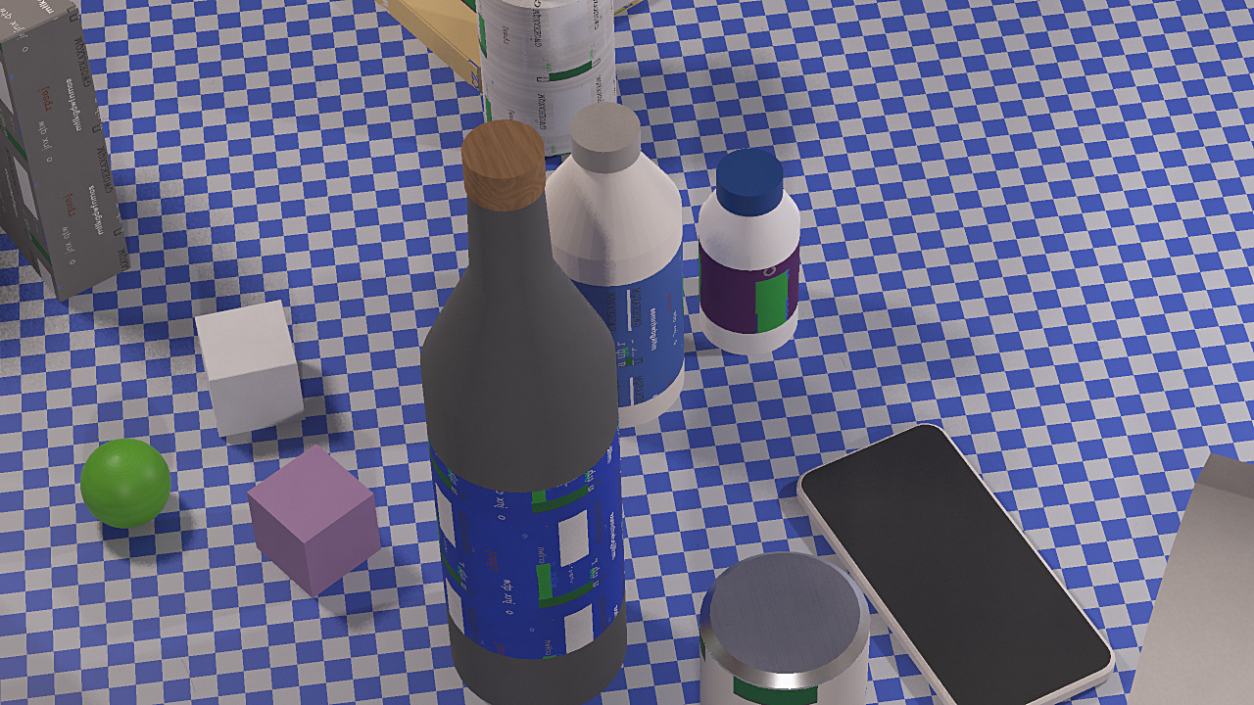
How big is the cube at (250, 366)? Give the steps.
Physical span ≈ 5.5 cm
Edge pixels: (238, 308), (263, 427)
Span in pixels = sqrt((263 - 238)^2 + (427 - 308)^2) = 122 px
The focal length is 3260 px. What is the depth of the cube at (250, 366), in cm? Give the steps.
Depth = focal length * physical span / span in pixels = 3260 * 5.5 / 122 = 147.0 cm
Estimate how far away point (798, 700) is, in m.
1.25
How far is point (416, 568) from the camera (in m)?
1.43
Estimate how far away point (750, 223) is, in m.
1.45
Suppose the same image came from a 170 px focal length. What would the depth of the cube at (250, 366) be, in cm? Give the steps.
Depth = focal length * physical span / span in pixels = 170 * 5.5 / 122 = 7.7 cm
